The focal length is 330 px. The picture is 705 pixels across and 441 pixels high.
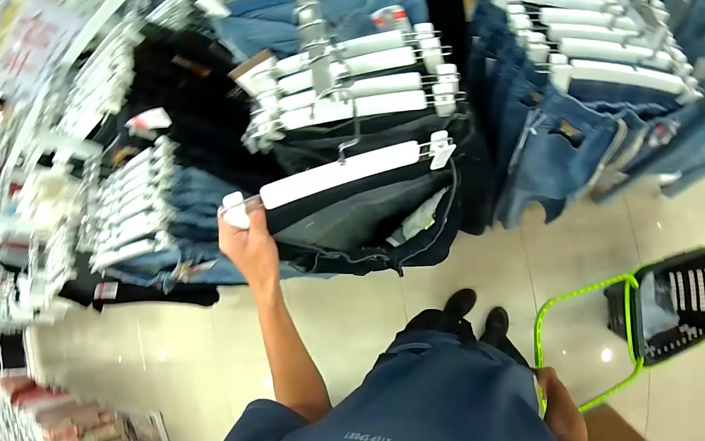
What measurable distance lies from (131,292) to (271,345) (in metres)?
0.858

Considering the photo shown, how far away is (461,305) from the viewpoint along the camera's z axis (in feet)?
4.414

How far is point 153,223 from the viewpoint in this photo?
1.752 feet

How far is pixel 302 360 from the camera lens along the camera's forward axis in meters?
0.422

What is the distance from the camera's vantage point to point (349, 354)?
5.171 ft

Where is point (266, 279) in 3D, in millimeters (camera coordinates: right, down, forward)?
(-111, 75, 405)

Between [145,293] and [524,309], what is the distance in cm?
164.0

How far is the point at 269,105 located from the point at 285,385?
409 millimetres

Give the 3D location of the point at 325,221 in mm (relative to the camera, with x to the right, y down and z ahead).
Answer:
(-40, 2, 478)

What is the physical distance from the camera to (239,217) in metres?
0.380

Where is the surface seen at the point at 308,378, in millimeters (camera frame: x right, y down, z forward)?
(-62, 222, 418)

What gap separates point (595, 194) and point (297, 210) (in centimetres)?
161.6

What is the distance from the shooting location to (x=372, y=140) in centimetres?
49.5

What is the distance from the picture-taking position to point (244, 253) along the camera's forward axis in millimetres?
387

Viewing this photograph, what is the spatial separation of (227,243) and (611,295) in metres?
1.646

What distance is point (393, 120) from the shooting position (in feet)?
1.445

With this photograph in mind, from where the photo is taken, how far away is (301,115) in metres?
0.446
